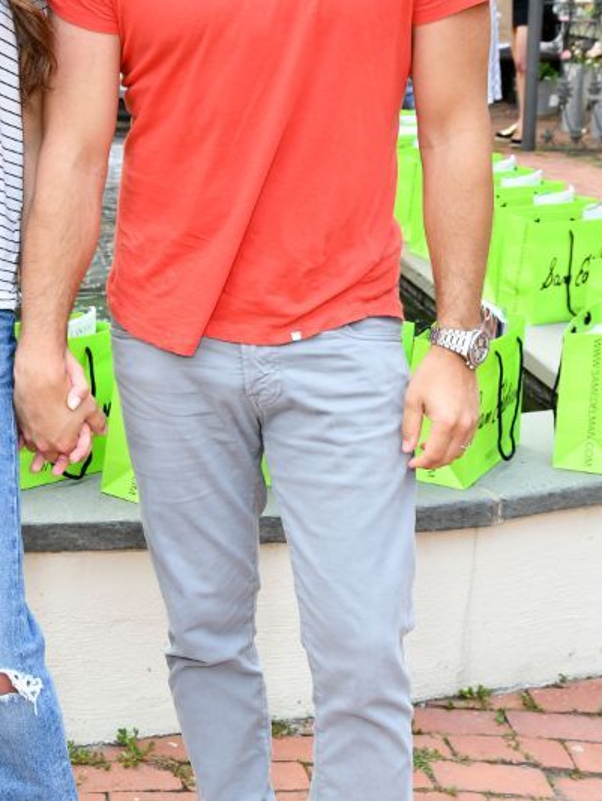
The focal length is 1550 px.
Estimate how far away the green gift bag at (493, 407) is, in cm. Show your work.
Edge pixels: (428, 332), (428, 484)
Physical size: about 34.0 cm
Size in the image = 484 - 332 = 152 px
Depth = focal length * physical size / size in the image = 1550 * 34.0 / 152 = 346.7 cm
